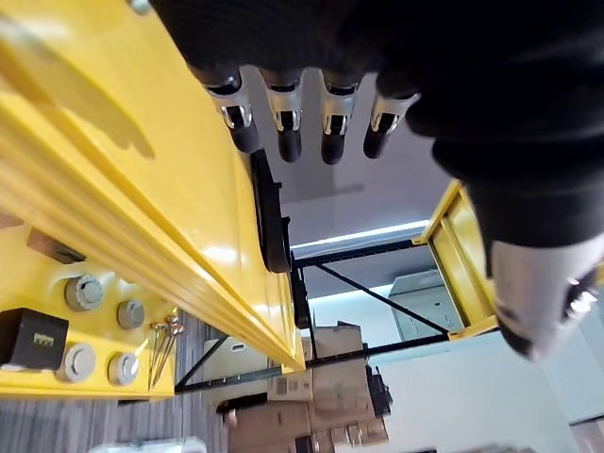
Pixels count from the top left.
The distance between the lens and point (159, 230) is 19 centimeters.
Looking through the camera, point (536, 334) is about 9 centimeters away.
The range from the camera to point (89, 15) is 15 centimeters.
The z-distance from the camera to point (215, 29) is 6 centimeters.
